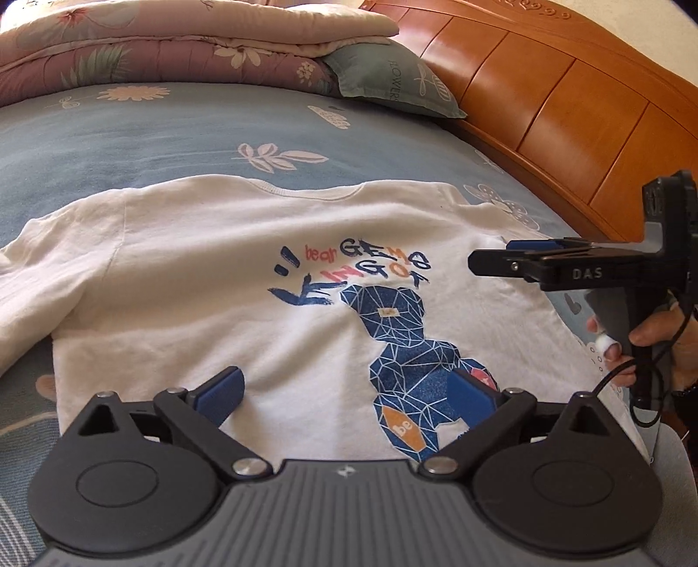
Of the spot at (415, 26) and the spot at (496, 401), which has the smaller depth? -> The spot at (415, 26) and the spot at (496, 401) differ in depth, and the closer of them is the spot at (496, 401).
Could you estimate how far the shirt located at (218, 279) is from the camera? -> The shirt located at (218, 279) is at a depth of 18.6 cm.
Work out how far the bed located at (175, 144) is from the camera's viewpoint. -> The bed located at (175, 144) appears at a camera distance of 31.7 cm.
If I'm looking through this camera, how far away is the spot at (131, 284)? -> The photo places the spot at (131, 284) at a depth of 15.0 cm.
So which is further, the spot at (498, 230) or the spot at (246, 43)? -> Out of the spot at (498, 230) and the spot at (246, 43), the one further from the camera is the spot at (246, 43).
